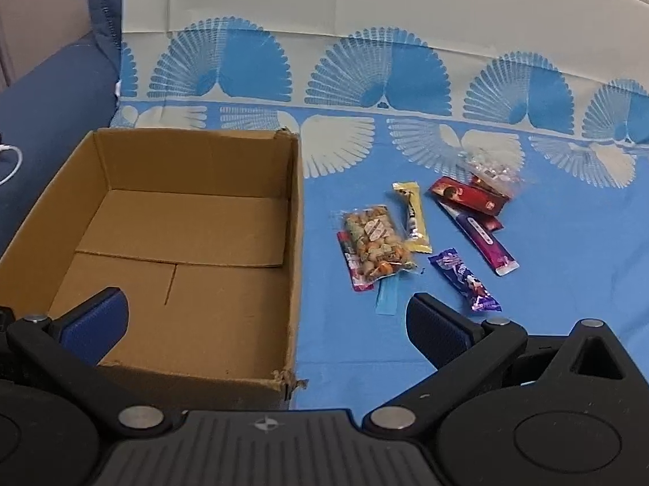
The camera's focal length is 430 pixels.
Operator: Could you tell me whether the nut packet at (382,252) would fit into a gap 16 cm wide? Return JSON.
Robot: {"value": true}
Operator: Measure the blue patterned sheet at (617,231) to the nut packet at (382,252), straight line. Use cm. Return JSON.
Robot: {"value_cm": 43.2}
